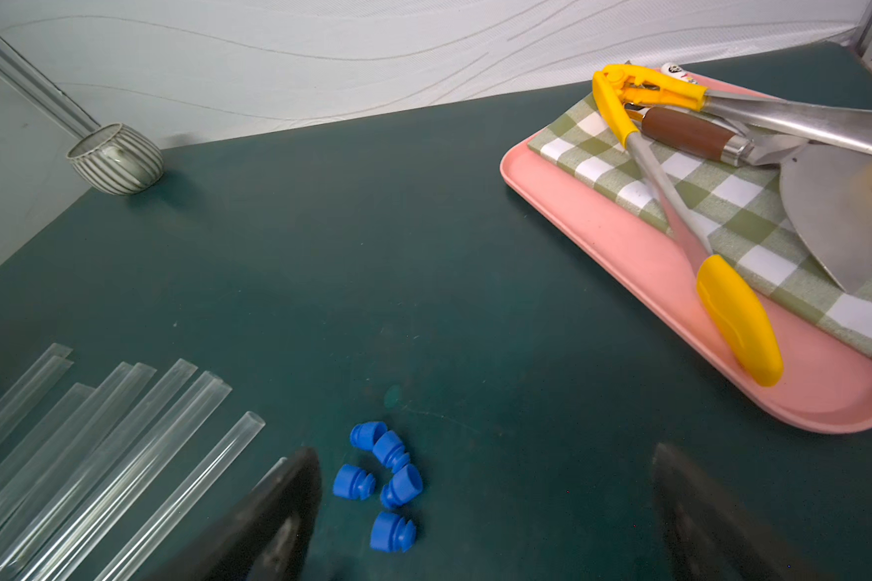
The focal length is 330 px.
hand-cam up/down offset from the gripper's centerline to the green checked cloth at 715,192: 0.03 m up.
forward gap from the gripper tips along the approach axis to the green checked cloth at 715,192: 0.19 m.
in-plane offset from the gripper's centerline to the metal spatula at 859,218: 0.23 m right / 0.03 m up.
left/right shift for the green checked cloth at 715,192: 0.18 m right.
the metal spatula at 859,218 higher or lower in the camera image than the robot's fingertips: Higher.
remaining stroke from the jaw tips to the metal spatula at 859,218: 0.14 m.
